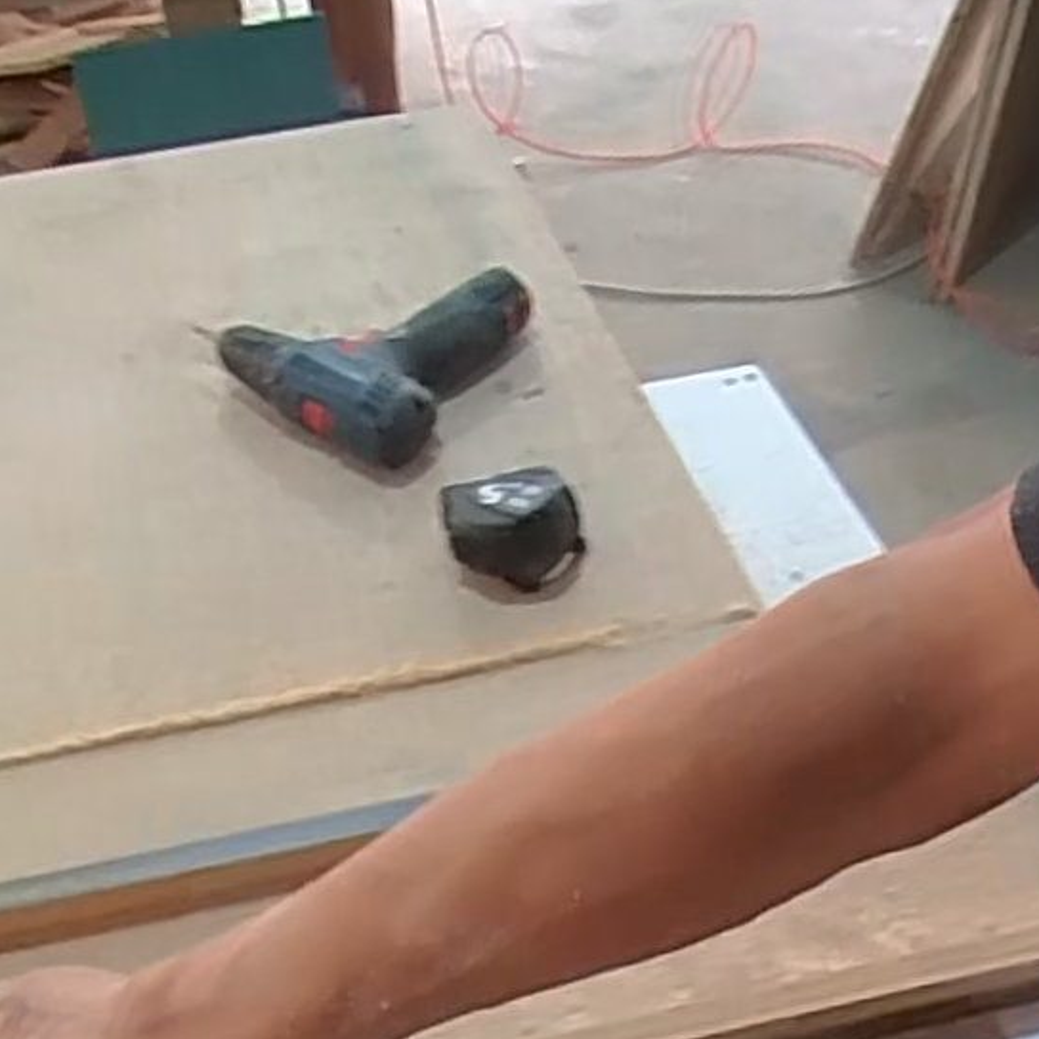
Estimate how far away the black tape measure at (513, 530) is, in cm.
75.5
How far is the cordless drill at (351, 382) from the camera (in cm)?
88.9
